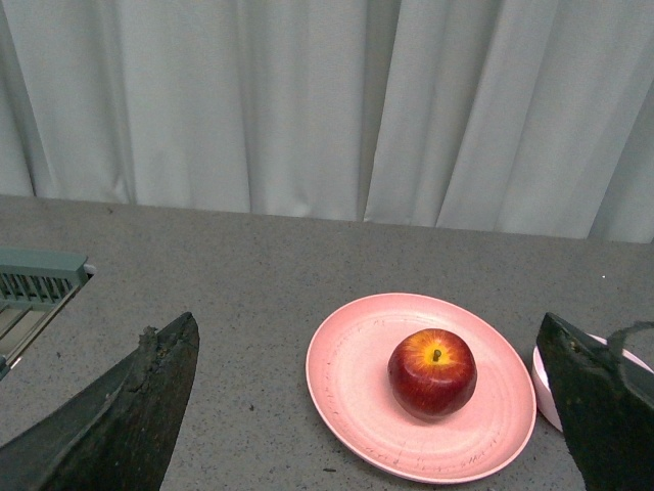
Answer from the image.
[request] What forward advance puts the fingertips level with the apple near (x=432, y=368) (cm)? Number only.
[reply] 18.0
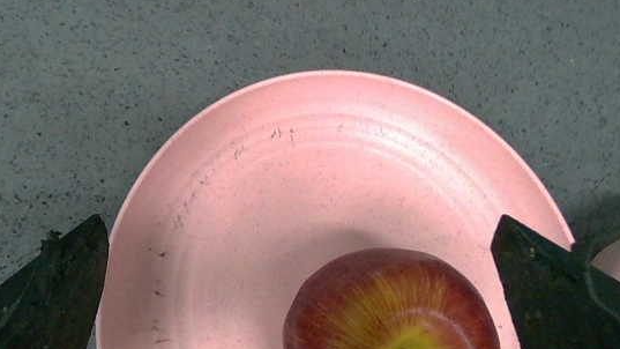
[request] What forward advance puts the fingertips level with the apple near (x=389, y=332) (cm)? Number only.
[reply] 2.3
